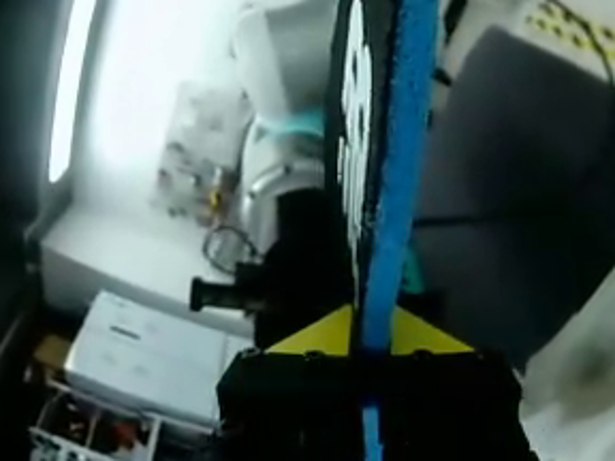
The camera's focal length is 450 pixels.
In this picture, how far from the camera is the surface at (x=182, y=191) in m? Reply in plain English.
The depth is 3.6 metres.
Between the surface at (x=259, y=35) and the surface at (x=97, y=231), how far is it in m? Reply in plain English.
Approximately 3.9 metres.
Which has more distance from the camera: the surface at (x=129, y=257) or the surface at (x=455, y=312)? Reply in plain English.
My answer is the surface at (x=129, y=257).
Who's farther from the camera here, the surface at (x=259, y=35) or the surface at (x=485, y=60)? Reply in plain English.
Farther: the surface at (x=485, y=60)
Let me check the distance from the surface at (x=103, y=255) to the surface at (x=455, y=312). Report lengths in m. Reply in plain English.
Somewhere around 3.5 metres.
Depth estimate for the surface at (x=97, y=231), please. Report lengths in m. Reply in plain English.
Around 3.7 metres.
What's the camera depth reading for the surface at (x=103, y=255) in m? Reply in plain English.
I'd say 3.6 metres.
